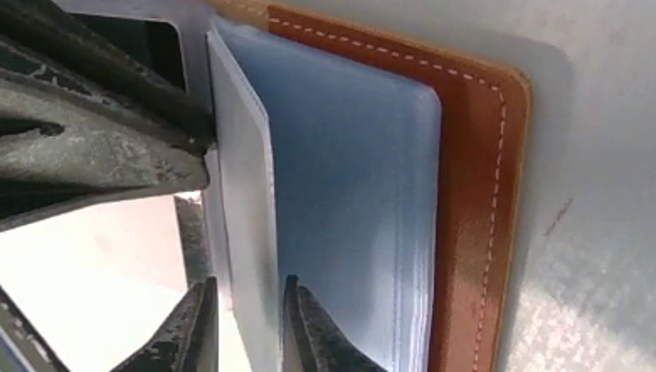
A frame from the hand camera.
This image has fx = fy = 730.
### Is point [417, 120] nearer the camera than point [190, 5] is? Return a boolean.
true

### Is point [502, 302] nearer the camera than point [567, 96] is? Return a boolean.
false

### How far from the camera would you say point [628, 307] is? Use inches.
4.9

### Tell me how far into the scene point [510, 127] sits, measured from the camera. Use inches.
4.9

### depth from camera for point [640, 371]
Use inches.
5.1

### How far is it from point [640, 371] over to point [417, 120]? Use inches.
2.3

